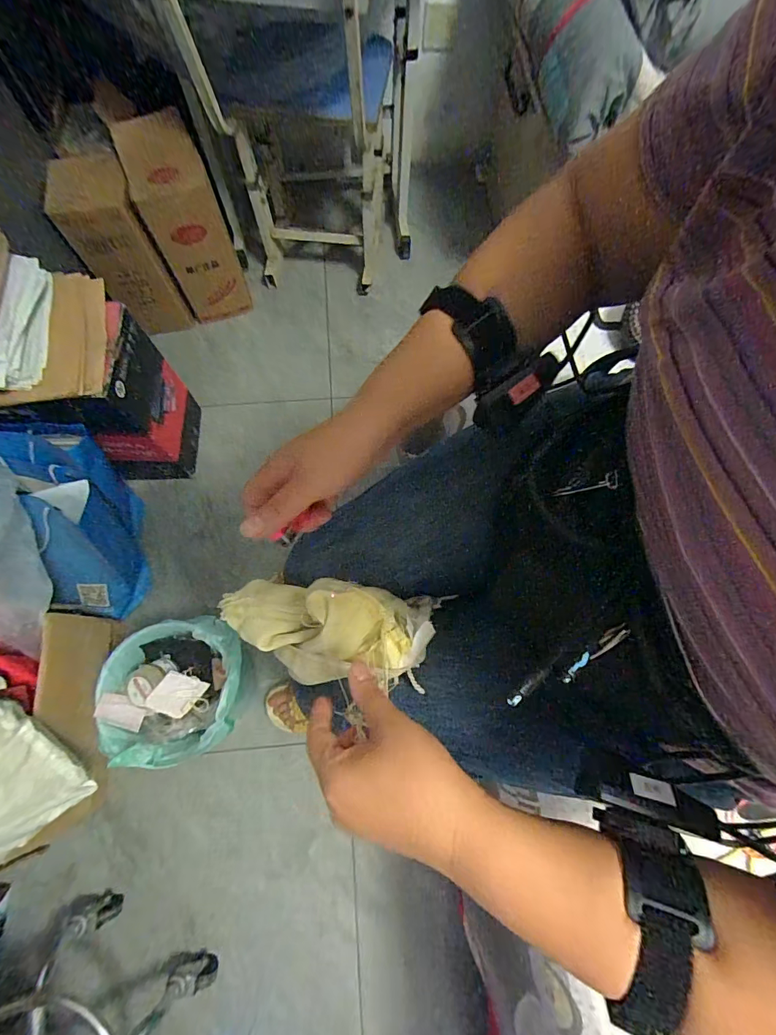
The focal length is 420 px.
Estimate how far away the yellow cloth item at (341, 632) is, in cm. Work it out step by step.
Endpoints: (219, 609), (436, 604)
Actual size ≈ 20.0 cm
Apparent size = sqrt((436 - 219)^2 + (609 - 604)^2) = 217 px
Depth = focal length * actual size / apparent size = 420 * 20.0 / 217 = 38.7 cm
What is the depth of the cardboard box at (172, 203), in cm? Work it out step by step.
Endpoints: (143, 116), (218, 321)
Actual size ≈ 52.8 cm
Apparent size = sqrt((218 - 143)^2 + (321 - 116)^2) = 218 px
Depth = focal length * actual size / apparent size = 420 * 52.8 / 218 = 101.7 cm
